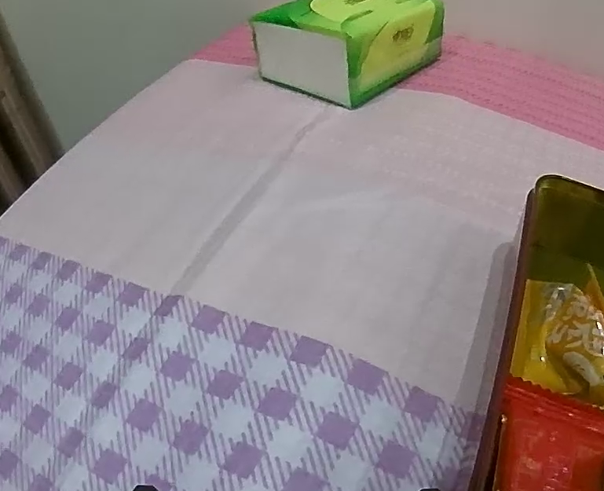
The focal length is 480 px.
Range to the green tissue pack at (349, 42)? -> 0.312 metres
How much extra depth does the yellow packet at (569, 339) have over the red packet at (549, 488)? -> 0.040 metres
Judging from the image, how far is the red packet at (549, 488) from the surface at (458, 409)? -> 0.057 metres
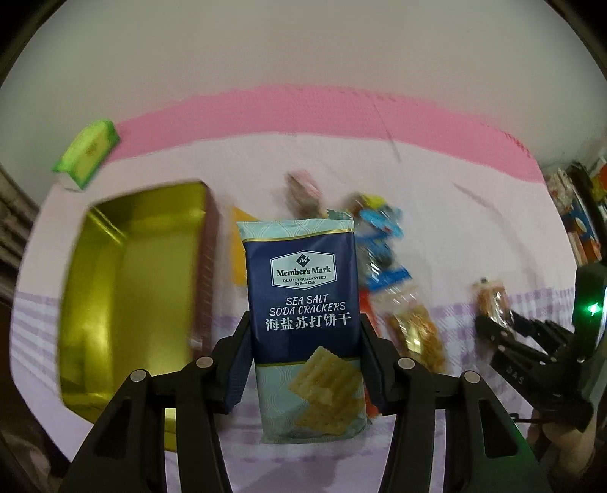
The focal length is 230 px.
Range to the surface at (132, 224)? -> 0.230 metres
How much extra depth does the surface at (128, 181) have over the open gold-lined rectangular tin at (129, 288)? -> 0.064 metres
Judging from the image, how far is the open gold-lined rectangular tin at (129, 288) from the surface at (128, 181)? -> 0.178 metres
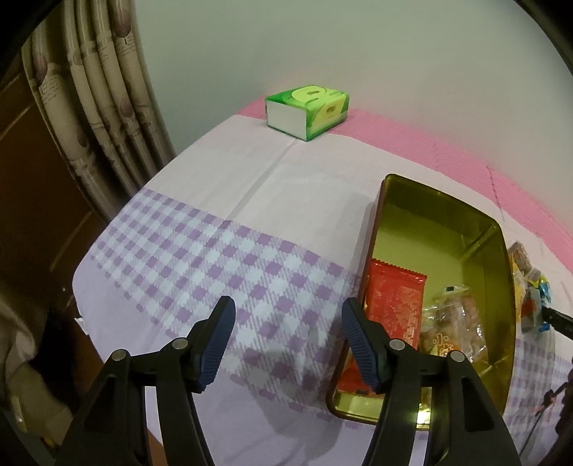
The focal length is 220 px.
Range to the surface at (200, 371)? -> 0.063 metres
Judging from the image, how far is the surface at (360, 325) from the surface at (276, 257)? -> 0.134 metres
